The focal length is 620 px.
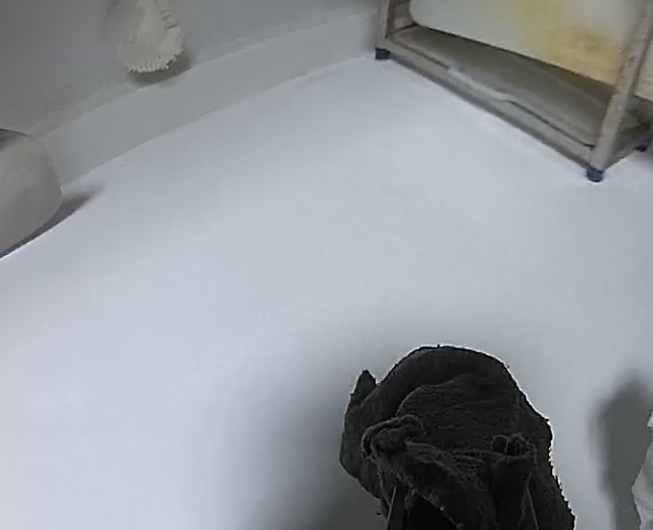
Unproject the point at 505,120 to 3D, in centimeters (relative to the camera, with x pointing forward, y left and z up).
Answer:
(43.0, -12.6, 10.8)

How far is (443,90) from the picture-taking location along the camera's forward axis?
0.460 metres

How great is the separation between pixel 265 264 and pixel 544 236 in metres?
0.159

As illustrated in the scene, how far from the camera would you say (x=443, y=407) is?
0.138 m

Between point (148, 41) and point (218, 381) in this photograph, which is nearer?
point (218, 381)

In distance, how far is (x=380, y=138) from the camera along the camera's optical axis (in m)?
0.409

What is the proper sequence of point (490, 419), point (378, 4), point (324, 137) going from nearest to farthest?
point (490, 419)
point (324, 137)
point (378, 4)

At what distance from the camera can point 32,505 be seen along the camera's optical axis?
229 mm

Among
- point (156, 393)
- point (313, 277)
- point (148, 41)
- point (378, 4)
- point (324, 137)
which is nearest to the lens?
point (156, 393)

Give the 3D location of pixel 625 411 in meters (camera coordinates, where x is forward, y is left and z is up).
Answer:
(0.256, -0.137, -0.067)

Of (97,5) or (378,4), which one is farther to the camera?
(378,4)

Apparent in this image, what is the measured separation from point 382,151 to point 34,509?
0.291 m

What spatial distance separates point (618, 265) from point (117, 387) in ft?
0.903

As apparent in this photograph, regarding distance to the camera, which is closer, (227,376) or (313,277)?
(227,376)

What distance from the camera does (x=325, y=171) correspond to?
383 mm

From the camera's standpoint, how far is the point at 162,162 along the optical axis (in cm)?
39.2

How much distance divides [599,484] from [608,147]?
0.227 meters

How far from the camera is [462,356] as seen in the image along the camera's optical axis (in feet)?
0.512

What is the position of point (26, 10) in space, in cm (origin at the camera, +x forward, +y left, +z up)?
(30.2, 17.6, 14.7)

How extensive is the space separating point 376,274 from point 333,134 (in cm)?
13.4

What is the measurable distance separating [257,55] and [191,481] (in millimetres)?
308

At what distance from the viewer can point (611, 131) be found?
355 mm

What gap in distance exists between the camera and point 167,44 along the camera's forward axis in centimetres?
36.8
